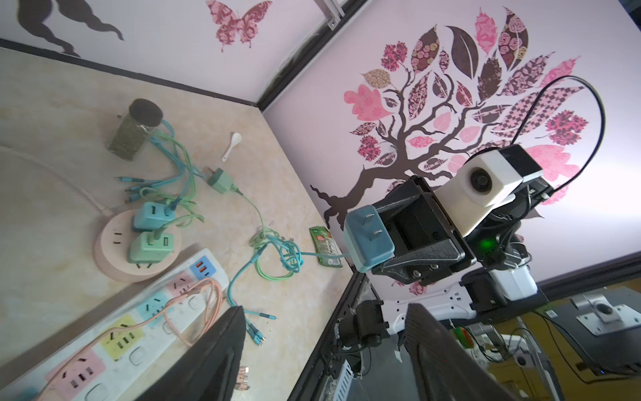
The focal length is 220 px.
* **Cam-frame fingertip up/down to face the white power strip at 105,371:** Down
* **remaining stroke from fingertips to the white power strip at 105,371:** 80 millimetres
